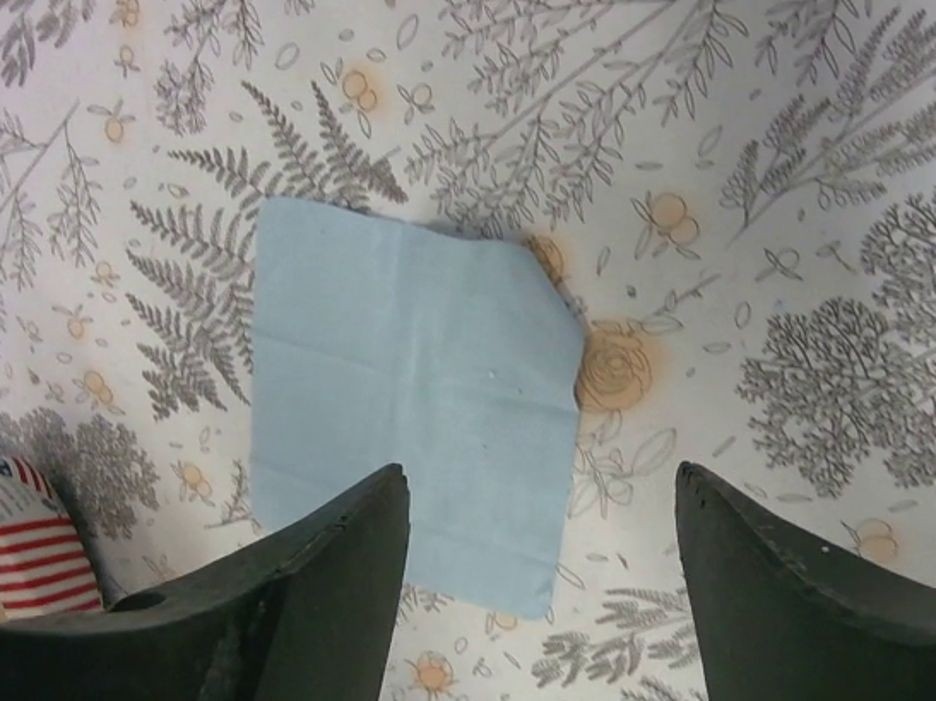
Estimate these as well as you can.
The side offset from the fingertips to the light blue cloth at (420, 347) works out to 4cm to the left.
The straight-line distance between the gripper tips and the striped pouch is 25cm.
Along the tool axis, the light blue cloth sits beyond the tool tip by 8cm.
